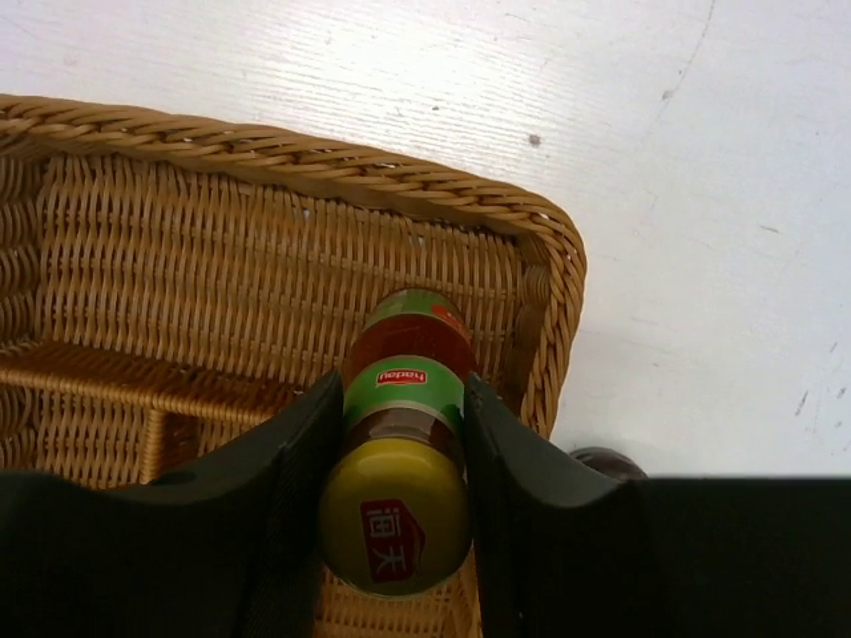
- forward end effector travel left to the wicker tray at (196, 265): 4.8 in.
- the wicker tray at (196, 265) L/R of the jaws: Left.
